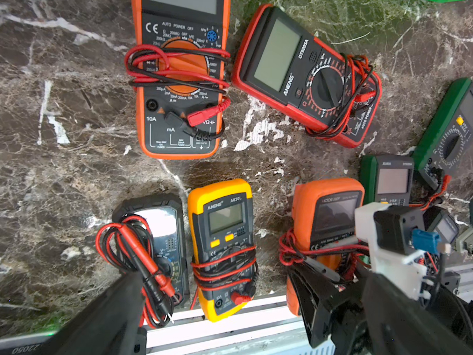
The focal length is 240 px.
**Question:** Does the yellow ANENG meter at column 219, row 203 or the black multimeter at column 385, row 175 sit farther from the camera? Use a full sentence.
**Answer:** Seen from the camera, of the yellow ANENG meter at column 219, row 203 and the black multimeter at column 385, row 175 the further one is the black multimeter.

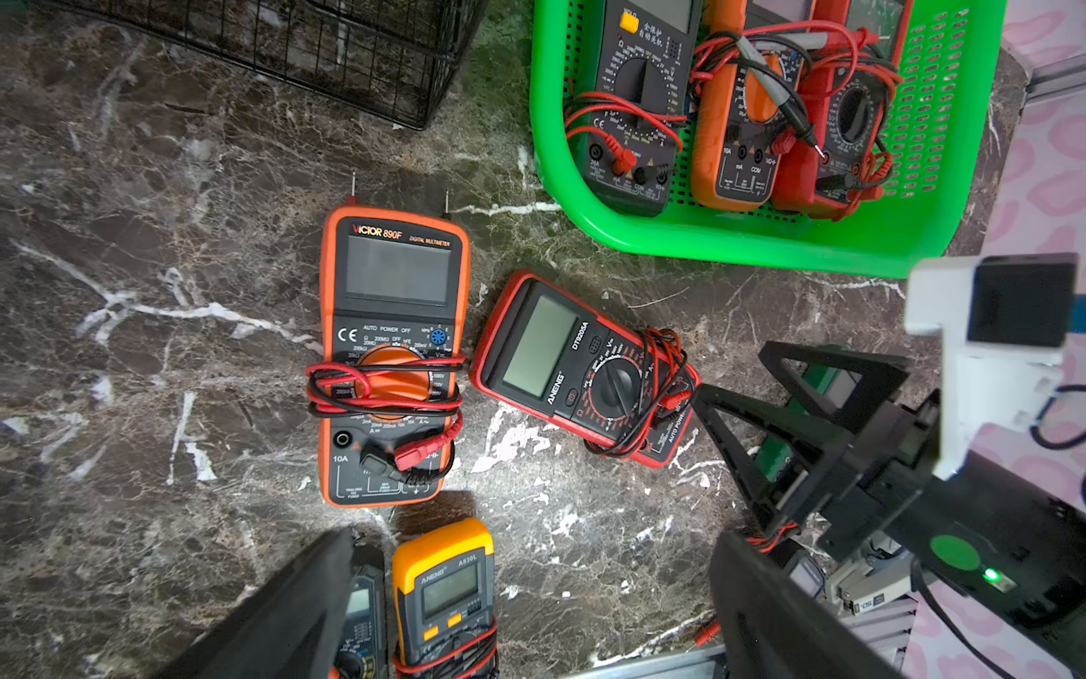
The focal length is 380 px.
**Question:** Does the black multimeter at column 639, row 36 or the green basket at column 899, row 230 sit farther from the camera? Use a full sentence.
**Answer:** Seen from the camera, of the black multimeter at column 639, row 36 and the green basket at column 899, row 230 the further one is the green basket.

